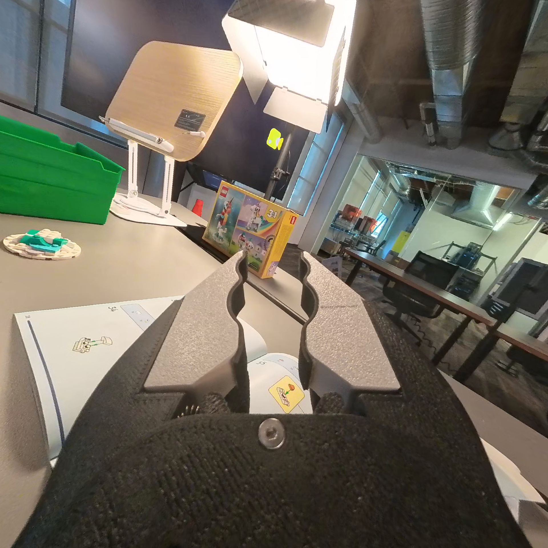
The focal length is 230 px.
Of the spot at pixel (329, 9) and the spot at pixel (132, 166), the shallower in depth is the spot at pixel (329, 9).
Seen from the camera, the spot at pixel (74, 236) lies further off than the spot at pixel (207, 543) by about 11 in.
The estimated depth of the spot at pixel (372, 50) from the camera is 121 in.
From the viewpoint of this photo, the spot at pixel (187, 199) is 110 in away.
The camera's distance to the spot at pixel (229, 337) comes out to 3 in.
